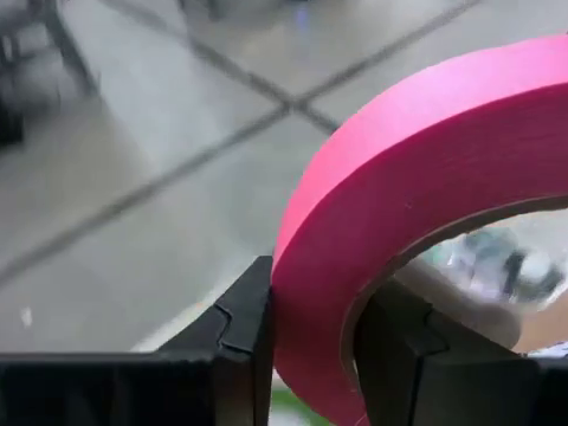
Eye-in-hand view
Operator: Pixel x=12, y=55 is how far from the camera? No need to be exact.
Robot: 101 in
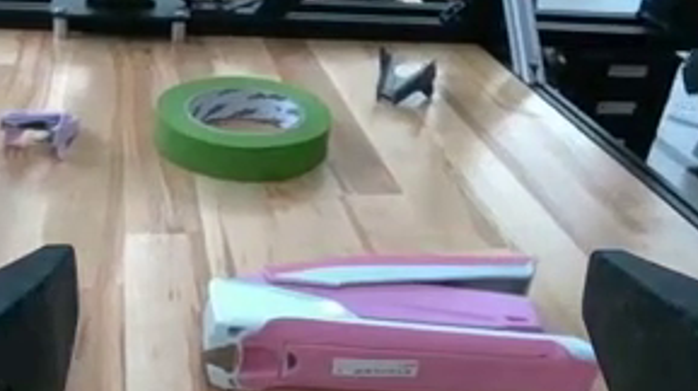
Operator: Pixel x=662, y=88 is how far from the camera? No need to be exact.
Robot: 36 in
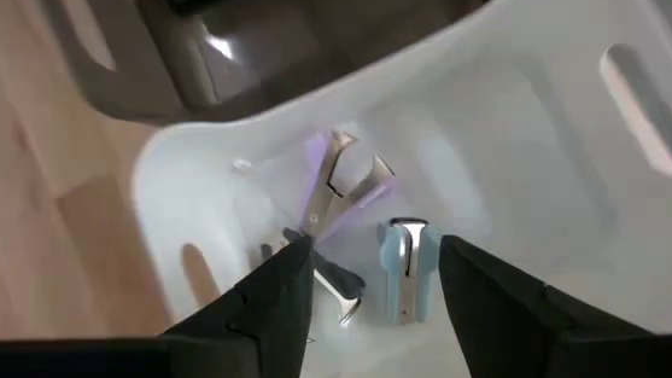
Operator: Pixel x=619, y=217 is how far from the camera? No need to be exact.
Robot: 7 in
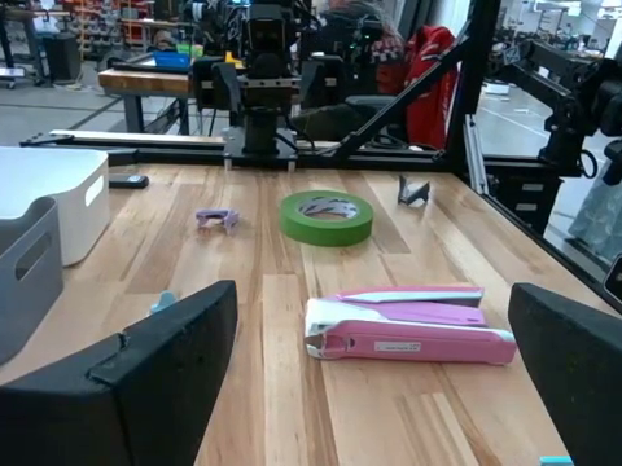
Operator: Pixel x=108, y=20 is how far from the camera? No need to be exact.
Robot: 165 in
